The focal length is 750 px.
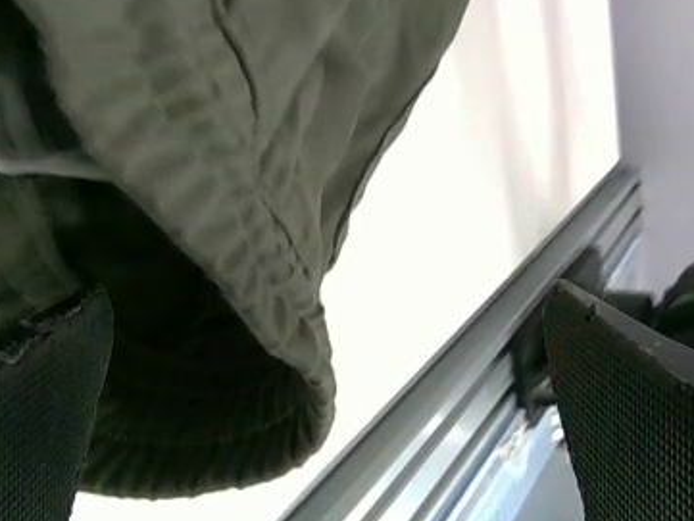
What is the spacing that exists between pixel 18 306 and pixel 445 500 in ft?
1.01

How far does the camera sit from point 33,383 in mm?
110

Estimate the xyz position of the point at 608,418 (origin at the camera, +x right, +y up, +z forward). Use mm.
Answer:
(39, -24, 116)

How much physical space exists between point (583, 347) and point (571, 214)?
525 mm

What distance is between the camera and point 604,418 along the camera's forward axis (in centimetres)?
11.8

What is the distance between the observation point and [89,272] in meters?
0.20

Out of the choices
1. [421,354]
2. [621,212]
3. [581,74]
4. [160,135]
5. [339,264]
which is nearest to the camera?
[160,135]

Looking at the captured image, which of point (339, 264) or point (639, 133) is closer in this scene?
point (339, 264)

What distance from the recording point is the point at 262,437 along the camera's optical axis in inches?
7.82

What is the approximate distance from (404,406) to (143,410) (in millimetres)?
210

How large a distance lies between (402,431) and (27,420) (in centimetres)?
29.8

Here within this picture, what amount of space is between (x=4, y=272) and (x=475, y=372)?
0.33 m

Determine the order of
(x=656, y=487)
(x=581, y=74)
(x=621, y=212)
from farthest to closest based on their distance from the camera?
(x=621, y=212), (x=581, y=74), (x=656, y=487)

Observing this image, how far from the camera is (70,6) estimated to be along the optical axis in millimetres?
111

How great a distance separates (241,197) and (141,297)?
3.17 inches

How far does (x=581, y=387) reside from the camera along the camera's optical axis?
12.7cm

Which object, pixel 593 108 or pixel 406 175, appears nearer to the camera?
pixel 406 175

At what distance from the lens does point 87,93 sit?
0.380 feet

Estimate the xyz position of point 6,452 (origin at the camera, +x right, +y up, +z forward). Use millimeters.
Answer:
(-46, -26, 102)

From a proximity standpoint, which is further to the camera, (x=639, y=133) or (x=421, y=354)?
(x=639, y=133)

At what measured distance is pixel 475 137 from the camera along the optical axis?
45.1 centimetres

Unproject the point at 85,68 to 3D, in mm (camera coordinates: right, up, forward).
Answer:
(-41, 30, 115)

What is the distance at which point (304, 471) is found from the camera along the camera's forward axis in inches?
12.67
